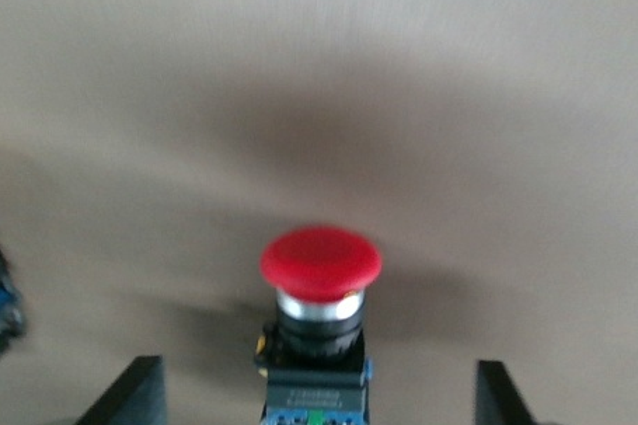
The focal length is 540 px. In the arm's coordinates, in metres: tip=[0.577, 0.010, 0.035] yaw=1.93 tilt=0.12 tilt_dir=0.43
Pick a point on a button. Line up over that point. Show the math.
Button: pixel (317, 316)
Where the gripper would land: (326, 352)
Gap right in the picture ≈ -0.003 m
Gap up in the picture ≈ 0.015 m
Picture right, in the arm's axes = (cos(yaw), sin(yaw)) = (cos(1.93), sin(1.93)) = (-0.352, 0.936)
Picture up, in the arm's axes = (-sin(yaw), cos(yaw)) = (-0.936, -0.352)
Move = gap right * picture right + gap up * picture up = -0.003 * (-0.352, 0.936) + 0.015 * (-0.936, -0.352) = (-0.013, -0.008) m
Goal = tip + move = (0.577, 0.010) + (-0.013, -0.008) = (0.564, 0.002) m
Distance to move = sqrt((-0.013)^2 + (-0.008)^2) = 0.015 m
Already lined up (within 0.02 m)? 0.015 < 0.02, so yes
